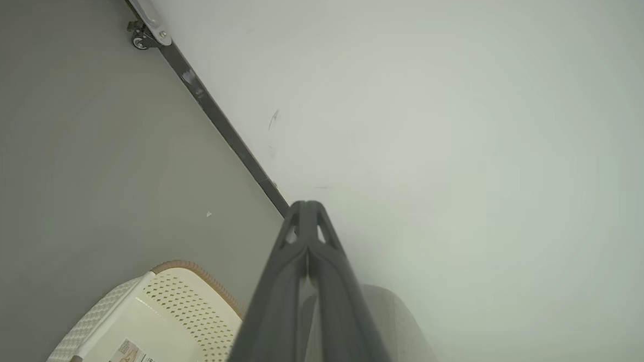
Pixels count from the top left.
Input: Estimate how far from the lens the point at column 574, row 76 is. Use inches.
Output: About 21.9 inches.
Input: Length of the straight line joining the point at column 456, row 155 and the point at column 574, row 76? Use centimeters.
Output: roughly 28.6 centimeters
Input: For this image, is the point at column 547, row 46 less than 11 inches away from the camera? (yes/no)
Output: No
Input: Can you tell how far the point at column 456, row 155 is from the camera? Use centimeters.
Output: Close to 70.6 centimeters.
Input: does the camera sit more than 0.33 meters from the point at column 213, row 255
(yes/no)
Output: Yes
